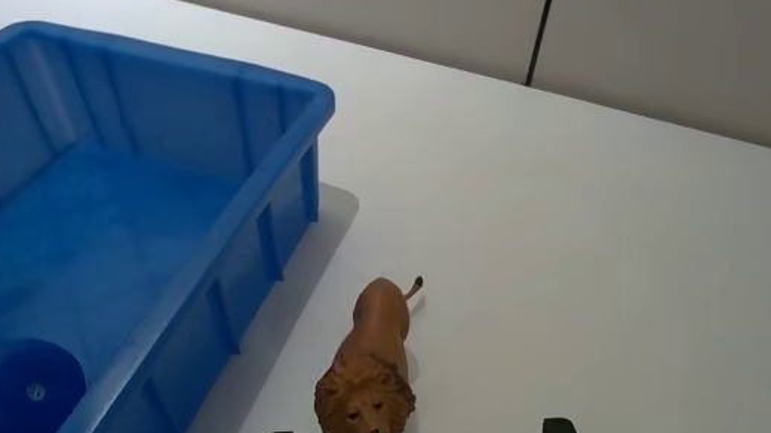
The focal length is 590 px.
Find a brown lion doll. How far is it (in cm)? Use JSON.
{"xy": [364, 395], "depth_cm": 17.5}
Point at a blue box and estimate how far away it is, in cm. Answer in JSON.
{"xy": [126, 184], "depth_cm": 32.6}
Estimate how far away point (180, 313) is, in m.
0.193
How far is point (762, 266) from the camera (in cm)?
32.9
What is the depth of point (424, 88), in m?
0.423
